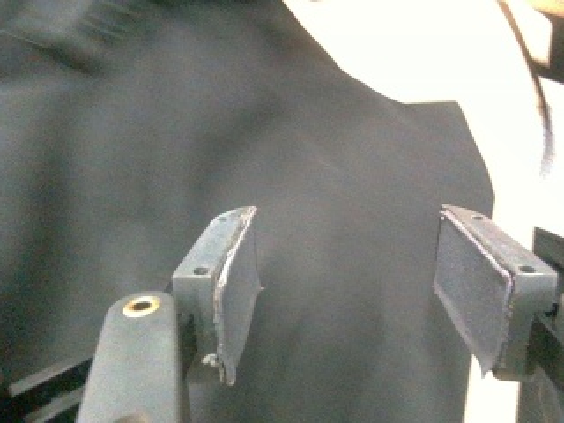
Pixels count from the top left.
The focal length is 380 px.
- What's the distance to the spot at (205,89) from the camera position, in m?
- 0.251m.
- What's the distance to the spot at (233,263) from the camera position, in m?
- 0.081m.
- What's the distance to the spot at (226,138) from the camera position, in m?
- 0.237m.
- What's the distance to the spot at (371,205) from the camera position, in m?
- 0.222m.
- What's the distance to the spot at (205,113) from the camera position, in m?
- 0.241m.
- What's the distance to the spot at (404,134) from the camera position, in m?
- 0.252m.
